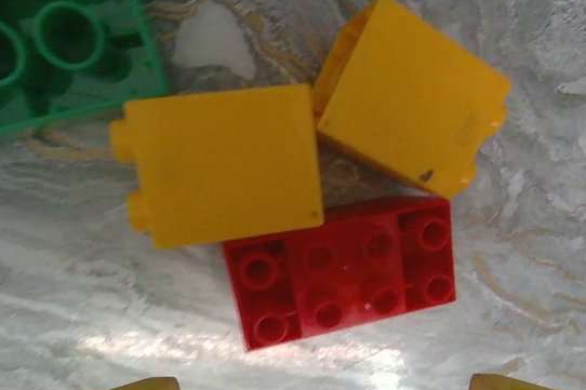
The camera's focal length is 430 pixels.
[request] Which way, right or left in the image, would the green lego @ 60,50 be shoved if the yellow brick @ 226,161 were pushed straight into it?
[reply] Left.
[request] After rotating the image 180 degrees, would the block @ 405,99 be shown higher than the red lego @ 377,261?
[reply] No.
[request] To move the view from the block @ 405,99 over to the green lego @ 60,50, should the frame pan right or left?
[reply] Left.
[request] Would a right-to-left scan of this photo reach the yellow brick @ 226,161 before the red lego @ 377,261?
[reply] No.
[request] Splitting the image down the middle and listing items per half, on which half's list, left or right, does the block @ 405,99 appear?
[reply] Right.
